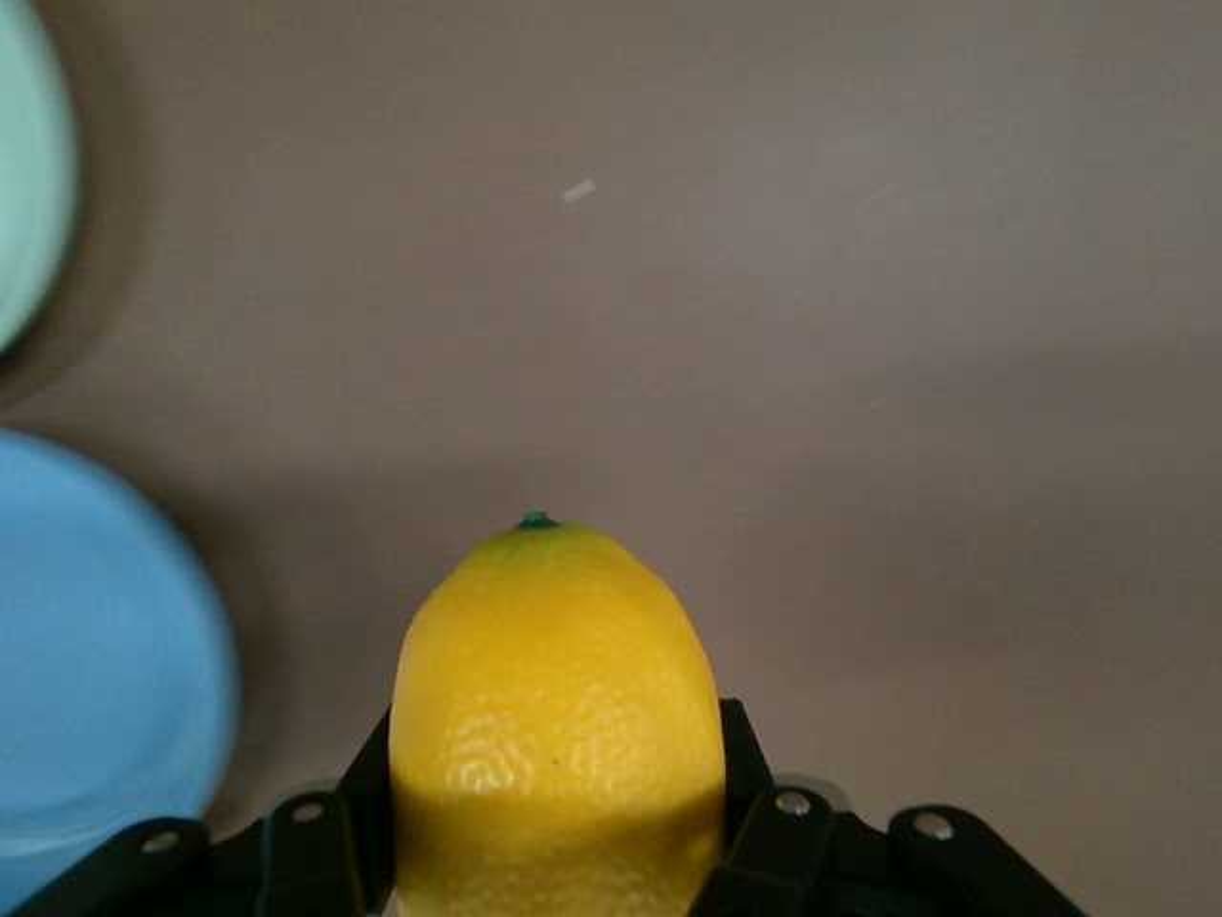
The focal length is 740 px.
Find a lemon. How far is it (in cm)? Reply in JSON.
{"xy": [558, 759], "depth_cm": 11.0}
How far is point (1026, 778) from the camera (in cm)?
33.1
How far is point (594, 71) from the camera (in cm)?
28.3
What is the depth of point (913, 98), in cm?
28.8
